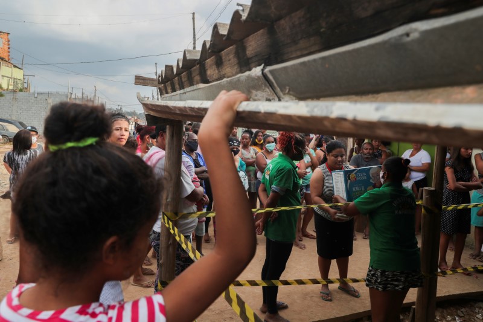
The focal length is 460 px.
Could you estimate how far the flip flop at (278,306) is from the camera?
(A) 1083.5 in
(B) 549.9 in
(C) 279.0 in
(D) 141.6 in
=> (D) 141.6 in
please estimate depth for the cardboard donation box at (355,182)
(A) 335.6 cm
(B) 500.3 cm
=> (A) 335.6 cm
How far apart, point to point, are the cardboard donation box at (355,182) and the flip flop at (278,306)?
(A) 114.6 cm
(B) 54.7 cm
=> (A) 114.6 cm
